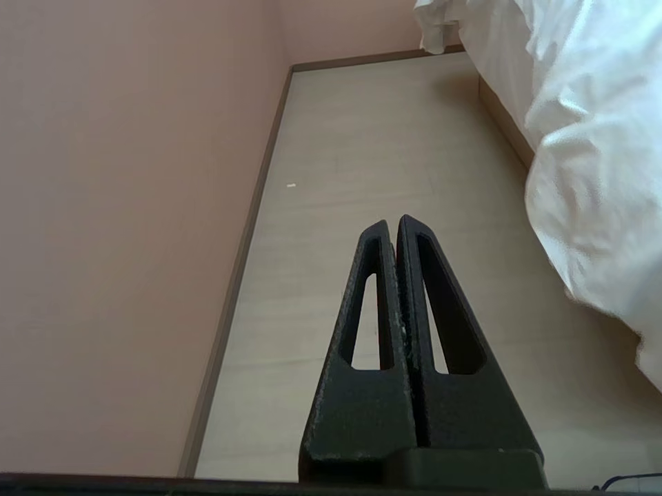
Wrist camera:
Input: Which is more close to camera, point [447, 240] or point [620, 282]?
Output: point [620, 282]
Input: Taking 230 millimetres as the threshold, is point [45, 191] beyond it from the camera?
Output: yes
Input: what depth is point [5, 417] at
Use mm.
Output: roughly 443 millimetres
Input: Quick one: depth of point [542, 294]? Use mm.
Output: roughly 989 millimetres
